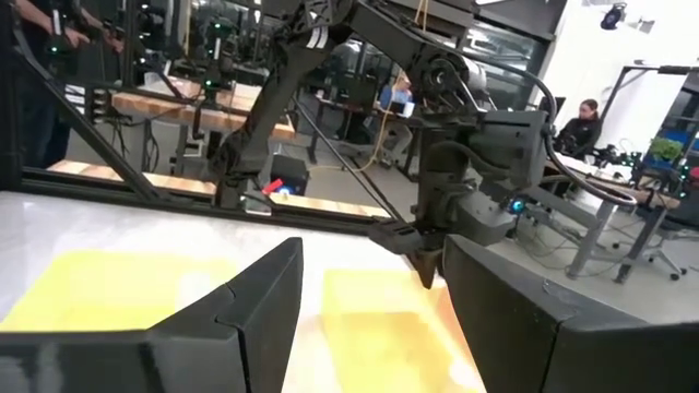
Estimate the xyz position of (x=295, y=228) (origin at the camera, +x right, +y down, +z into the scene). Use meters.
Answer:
(-0.110, 0.071, 0.728)

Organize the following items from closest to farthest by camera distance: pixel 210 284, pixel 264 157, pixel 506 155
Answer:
pixel 506 155 < pixel 210 284 < pixel 264 157

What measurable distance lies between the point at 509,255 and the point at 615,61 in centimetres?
260.5

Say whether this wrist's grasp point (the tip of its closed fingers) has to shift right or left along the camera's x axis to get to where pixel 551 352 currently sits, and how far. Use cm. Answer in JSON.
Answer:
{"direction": "right", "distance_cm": 2.6}

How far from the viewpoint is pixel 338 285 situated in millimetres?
486

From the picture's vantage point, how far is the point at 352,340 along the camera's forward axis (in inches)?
18.07

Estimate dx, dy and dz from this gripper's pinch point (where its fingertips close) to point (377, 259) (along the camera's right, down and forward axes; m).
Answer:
(0.044, 0.107, 0.579)

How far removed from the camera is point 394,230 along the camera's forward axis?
391 mm

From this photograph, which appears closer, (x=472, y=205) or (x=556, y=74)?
(x=472, y=205)

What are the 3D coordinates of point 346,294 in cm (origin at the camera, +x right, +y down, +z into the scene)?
(-0.3, 14.0, 49.7)

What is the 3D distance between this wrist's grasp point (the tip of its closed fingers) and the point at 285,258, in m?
0.033

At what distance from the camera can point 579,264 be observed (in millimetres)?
2909

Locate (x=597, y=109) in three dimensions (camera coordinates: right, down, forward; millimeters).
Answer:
(2527, -857, 3560)

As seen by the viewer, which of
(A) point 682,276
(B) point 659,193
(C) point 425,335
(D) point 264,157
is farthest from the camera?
(A) point 682,276

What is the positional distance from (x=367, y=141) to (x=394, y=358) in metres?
4.039

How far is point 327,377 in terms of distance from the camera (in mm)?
396

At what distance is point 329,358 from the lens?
1.390 ft

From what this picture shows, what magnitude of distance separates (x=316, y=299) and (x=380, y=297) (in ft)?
0.312

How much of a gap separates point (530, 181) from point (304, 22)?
0.368 meters

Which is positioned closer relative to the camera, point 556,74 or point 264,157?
point 264,157

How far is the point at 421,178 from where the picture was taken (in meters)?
0.407

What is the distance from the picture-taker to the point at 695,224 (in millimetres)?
3013

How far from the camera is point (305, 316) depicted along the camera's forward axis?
0.485 m

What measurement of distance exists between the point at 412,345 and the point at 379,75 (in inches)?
158.30

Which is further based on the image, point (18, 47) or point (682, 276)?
point (682, 276)

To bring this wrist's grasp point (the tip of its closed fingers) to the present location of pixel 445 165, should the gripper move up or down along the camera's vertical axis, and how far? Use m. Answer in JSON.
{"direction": "up", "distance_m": 0.050}

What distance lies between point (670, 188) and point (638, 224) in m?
0.382
